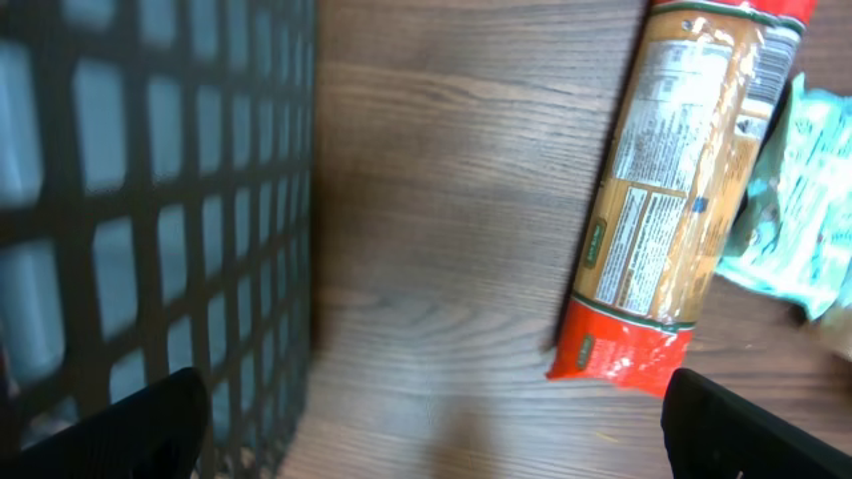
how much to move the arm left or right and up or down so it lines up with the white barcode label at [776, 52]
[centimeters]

Right: 19.2 centimetres, then up: 6.2 centimetres.

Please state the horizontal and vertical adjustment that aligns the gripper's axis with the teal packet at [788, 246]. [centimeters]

Right: 21.8 centimetres, then down: 4.5 centimetres.

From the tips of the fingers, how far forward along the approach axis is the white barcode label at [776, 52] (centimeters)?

18.6 centimetres.

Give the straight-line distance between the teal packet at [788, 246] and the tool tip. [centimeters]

27.4 centimetres.

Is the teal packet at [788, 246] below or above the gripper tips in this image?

Above.

